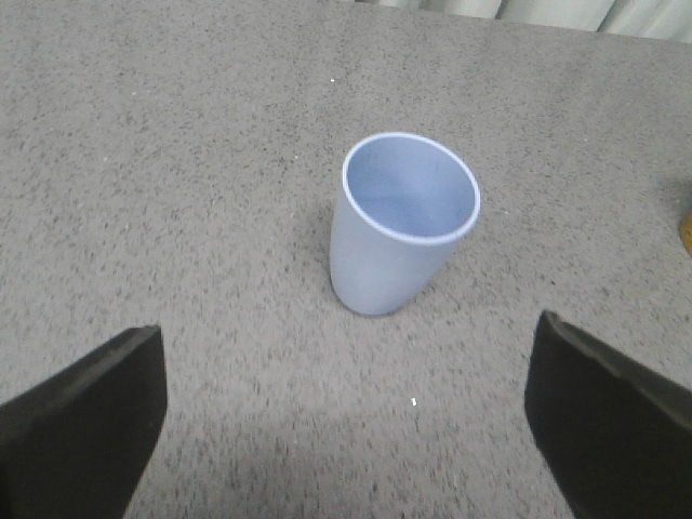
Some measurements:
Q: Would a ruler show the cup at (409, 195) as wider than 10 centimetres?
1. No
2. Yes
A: 1
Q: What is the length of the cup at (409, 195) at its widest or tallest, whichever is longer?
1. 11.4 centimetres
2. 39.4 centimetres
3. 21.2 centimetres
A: 1
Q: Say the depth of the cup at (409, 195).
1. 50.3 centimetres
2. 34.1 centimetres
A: 2
